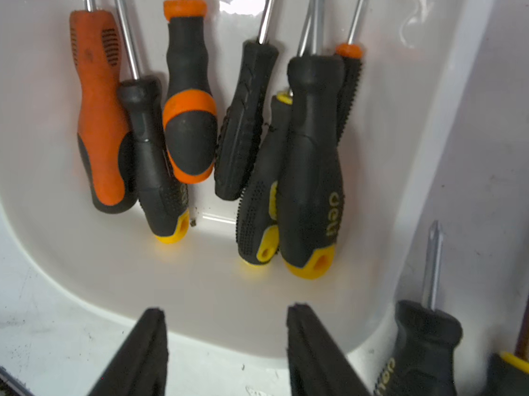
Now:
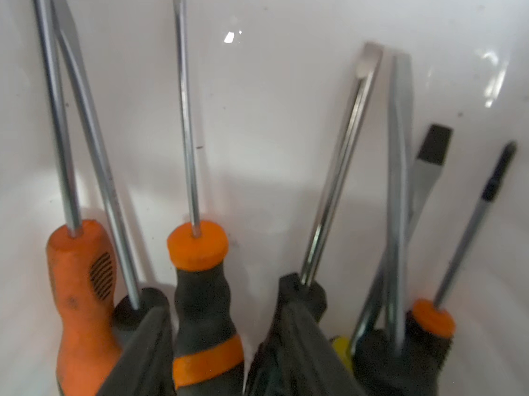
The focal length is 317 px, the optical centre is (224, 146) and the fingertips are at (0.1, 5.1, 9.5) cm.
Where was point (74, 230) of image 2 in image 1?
[89, 6]
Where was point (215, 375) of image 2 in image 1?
[193, 109]
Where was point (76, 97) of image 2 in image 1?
out of view
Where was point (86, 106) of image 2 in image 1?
out of view
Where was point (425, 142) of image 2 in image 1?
out of view
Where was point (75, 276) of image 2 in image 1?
[91, 33]
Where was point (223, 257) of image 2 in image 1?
[203, 17]
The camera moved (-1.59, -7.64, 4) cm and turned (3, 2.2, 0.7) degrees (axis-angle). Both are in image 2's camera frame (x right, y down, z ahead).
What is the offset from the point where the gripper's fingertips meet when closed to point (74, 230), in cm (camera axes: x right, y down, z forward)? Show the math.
Same point in image 1: (89, 6)
Lens distortion: small, but non-square pixels can throw off triangulation
Depth by eye ≈ 10.7 cm
Right of the camera = (x − centre x) × depth / focal length = (74 − 224) × 10.7 / 317 = -5.1 cm
Down from the camera = (y − centre y) × depth / focal length = (230 − 146) × 10.7 / 317 = 2.8 cm
From the fingertips = (right, down, depth) − fingertips = (-5.1, 2.8, 10.7) − (0.1, 5.1, 9.5) = (-5.2, -2.3, 1.2) cm
Is that point where the fingertips would close? no
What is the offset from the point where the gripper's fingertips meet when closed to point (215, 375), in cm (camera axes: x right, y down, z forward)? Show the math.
Same point in image 1: (193, 109)
Lens distortion: small
Without the rotation = (193, 109) rotated by (-3, -2.2, -0.7) degrees = (180, 126)
Parallax in y = 126 − 375 = -249 px
Pixels from centre = 126 − 146 = -20 px
Depth = (focal length × move down − pixels from centre × move ahead) / parallax = (317 × (-7.64) − (-20) × 4) / (-249) = (-2421.88 − (-80)) / (-249) = -2341.88 / (-249) = 9.4 cm
Right of the camera ≈ -0.3 cm
Down from the camera ≈ 6.4 cm
From the fingertips = (right, down, depth) − fingertips = (-0.3, 6.4, 9.4) − (0.1, 5.1, 9.5) = (-0.4, 1.3, -0.1) cm
Is that point where the fingertips would close? maybe
